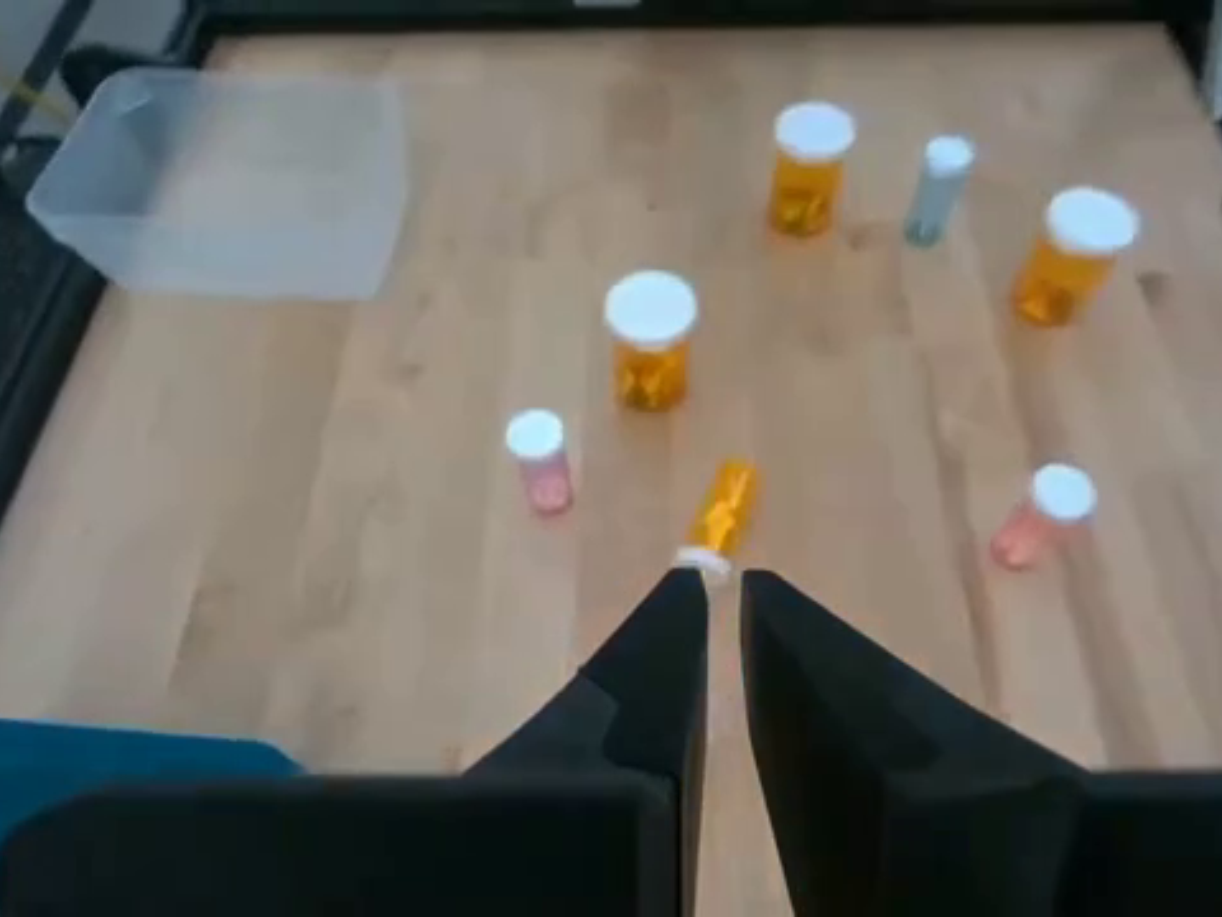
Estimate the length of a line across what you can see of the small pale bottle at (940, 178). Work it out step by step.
Physical size: about 6.7 cm
Endpoints: (918, 246), (955, 135)
Size in the image = sqrt((955 - 918)^2 + (246 - 135)^2) = 117 px
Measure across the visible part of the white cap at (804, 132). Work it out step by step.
Physical size: about 4.4 cm
Endpoints: (775, 132), (854, 132)
Size in the image = 854 - 775 = 79 px
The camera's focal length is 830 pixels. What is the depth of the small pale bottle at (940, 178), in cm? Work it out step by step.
Distance from the camera = focal length * physical size / size in the image = 830 * 6.7 / 117 = 47.5 cm
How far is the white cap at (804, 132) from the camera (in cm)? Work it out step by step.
Distance from the camera = focal length * physical size / size in the image = 830 * 4.4 / 79 = 46.2 cm
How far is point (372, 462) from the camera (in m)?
0.435
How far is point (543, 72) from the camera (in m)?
0.595
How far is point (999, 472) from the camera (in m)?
0.427
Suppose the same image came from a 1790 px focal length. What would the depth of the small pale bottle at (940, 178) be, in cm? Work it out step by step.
Distance from the camera = focal length * physical size / size in the image = 1790 * 6.7 / 117 = 102.5 cm
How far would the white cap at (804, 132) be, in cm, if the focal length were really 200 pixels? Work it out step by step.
Distance from the camera = focal length * physical size / size in the image = 200 * 4.4 / 79 = 11.1 cm
